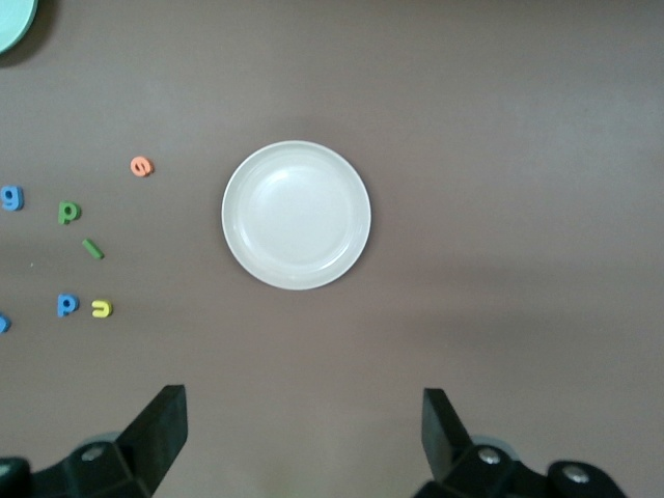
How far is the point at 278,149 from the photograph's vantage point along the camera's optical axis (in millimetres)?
526

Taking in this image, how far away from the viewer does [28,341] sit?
599mm

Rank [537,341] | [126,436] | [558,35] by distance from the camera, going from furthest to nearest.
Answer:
1. [537,341]
2. [558,35]
3. [126,436]

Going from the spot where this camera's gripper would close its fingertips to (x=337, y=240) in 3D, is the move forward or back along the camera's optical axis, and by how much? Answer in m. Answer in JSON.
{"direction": "forward", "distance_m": 0.396}

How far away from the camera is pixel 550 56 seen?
520 mm

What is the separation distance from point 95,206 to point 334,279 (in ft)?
1.150

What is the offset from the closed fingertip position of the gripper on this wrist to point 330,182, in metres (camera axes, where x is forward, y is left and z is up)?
(0.380, -0.005, 0.152)

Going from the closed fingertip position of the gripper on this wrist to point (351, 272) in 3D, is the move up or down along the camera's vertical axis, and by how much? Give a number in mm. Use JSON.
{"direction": "up", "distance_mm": 29}

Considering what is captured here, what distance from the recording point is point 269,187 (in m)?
0.547

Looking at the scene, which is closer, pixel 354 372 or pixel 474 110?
pixel 474 110

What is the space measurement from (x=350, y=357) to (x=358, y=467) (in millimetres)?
188

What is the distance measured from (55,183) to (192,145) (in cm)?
20.2

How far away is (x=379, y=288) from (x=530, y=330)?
0.233 m

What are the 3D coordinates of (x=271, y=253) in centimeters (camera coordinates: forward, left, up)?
(56.5, 8.9, -0.4)

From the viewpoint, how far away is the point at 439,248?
22.34 inches

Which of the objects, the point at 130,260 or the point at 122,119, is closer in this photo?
the point at 122,119

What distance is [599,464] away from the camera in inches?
24.47

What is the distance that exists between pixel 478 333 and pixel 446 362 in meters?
0.064

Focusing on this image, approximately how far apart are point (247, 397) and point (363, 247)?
0.970 ft

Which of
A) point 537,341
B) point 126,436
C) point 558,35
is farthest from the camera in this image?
point 537,341

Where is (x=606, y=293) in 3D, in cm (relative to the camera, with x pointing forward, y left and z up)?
(57.7, -39.4, -6.2)

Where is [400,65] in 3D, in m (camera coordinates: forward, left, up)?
(0.523, -0.087, 0.242)

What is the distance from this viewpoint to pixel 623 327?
58.5cm

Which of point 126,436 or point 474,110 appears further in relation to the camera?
point 474,110

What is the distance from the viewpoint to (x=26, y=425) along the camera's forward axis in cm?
62.5

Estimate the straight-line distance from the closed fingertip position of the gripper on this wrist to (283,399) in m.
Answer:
0.484

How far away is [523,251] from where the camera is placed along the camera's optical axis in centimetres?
56.7
